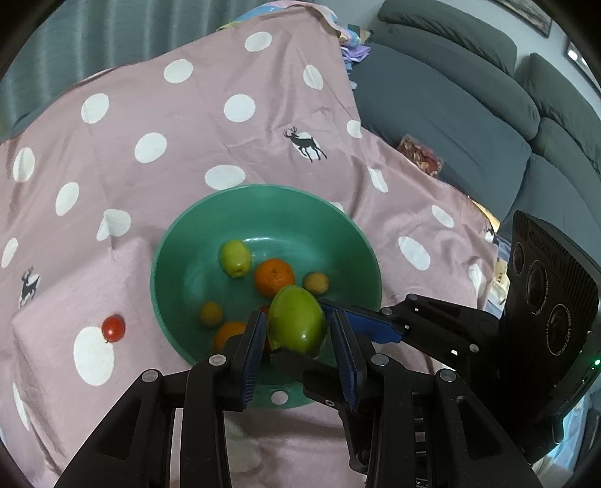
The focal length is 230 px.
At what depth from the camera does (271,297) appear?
24.1 centimetres

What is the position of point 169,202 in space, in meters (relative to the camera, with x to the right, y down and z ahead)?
(-0.198, -0.083, 0.308)

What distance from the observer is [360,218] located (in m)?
0.356

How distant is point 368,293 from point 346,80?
54.9cm

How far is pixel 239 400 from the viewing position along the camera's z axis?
65 millimetres

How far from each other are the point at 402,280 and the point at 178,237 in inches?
11.50

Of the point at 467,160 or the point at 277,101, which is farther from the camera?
the point at 467,160

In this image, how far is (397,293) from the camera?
0.945 feet

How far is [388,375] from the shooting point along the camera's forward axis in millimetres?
67

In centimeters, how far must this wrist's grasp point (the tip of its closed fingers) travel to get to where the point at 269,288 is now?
10.6

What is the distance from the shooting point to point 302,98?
42.8 cm

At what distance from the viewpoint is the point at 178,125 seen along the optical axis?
1.208ft

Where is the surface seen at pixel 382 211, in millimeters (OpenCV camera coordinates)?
(155, -84, 402)

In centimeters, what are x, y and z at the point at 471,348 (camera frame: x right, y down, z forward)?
(10.0, 5.3, 9.8)

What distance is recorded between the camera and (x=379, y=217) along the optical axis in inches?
15.21

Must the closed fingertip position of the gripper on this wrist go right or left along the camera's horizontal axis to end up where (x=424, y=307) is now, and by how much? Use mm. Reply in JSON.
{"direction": "right", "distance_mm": 85}

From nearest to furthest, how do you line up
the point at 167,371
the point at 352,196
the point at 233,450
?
the point at 233,450
the point at 167,371
the point at 352,196

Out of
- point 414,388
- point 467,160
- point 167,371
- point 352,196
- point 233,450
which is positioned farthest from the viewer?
point 467,160

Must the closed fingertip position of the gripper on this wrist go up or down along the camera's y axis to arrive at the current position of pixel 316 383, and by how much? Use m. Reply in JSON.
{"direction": "down", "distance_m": 0.022}

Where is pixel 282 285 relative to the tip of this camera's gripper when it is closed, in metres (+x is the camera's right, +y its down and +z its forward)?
(-0.016, -0.006, 0.102)

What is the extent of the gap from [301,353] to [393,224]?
34.1 centimetres

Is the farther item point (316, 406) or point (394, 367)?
point (316, 406)

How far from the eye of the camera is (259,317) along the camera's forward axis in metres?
0.110

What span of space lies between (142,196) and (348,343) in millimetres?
371

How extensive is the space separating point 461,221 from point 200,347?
602 mm

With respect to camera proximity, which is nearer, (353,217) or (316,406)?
(316,406)

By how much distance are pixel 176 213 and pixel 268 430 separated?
0.294 metres
